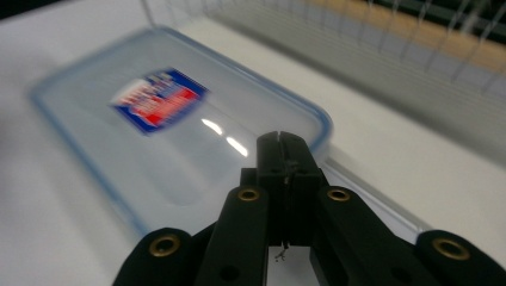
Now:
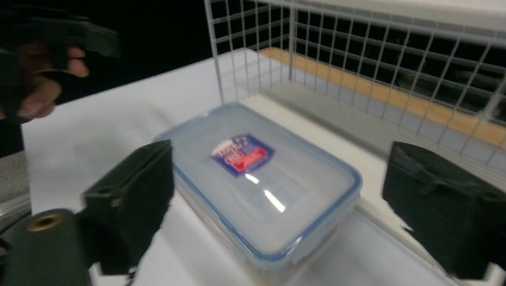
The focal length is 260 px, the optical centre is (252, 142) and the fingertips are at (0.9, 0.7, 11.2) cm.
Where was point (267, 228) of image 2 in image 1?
[191, 209]
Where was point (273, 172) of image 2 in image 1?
[206, 122]
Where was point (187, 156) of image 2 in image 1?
[77, 106]
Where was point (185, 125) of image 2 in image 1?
[81, 61]
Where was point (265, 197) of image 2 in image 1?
[191, 159]
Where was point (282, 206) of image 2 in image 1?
[215, 173]
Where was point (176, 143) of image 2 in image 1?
[63, 88]
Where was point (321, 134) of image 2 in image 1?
[284, 64]
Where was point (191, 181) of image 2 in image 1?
[78, 145]
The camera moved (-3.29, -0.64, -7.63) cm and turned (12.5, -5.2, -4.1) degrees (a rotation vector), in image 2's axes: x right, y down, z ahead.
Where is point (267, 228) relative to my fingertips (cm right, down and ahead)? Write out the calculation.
Same point in image 1: (191, 209)
Lens distortion: small
With the camera's turn undone = (191, 209) rotated by (-12.5, 5.2, 4.1) degrees = (205, 268)
Parallax in x = 205 − 267 = -62 px
Pixels from centre = 205 − 252 = -47 px
Depth = (focal length × move right − pixels from centre × move ahead) / parallax = (260 × (-3.29) − (-47) × (-7.63)) / (-62) = (-855.4 − 358.61) / (-62) = -1214.01 / (-62) = 19.6 cm
Right of the camera = (x − centre x) × depth / focal length = (267 − 252) × 19.6 / 260 = 1.1 cm
Down from the camera = (y − centre y) × depth / focal length = (228 − 142) × 19.6 / 260 = 6.5 cm
From the fingertips = (right, down, depth) − fingertips = (1.1, 6.5, 19.6) − (0.9, 0.7, 11.2) = (0.2, 5.8, 8.4) cm
Between the fingers? no
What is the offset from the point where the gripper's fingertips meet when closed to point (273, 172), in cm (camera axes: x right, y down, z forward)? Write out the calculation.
Same point in image 1: (206, 122)
Lens distortion: small
With the camera's turn undone = (206, 122) rotated by (-12.5, 5.2, 4.1) degrees = (229, 177)
Parallax in x = 229 − 273 = -44 px
Pixels from centre = 229 − 252 = -23 px
Depth = (focal length × move right − pixels from centre × move ahead) / parallax = (260 × (-3.29) − (-23) × (-7.63)) / (-44) = (-855.4 − 175.49) / (-44) = -1030.89 / (-44) = 23.4 cm
Right of the camera = (x − centre x) × depth / focal length = (273 − 252) × 23.4 / 260 = 1.9 cm
Down from the camera = (y − centre y) × depth / focal length = (172 − 142) × 23.4 / 260 = 2.7 cm
From the fingertips = (right, down, depth) − fingertips = (1.9, 2.7, 23.4) − (0.9, 0.7, 11.2) = (1.0, 2.0, 12.2) cm
Between the fingers? no
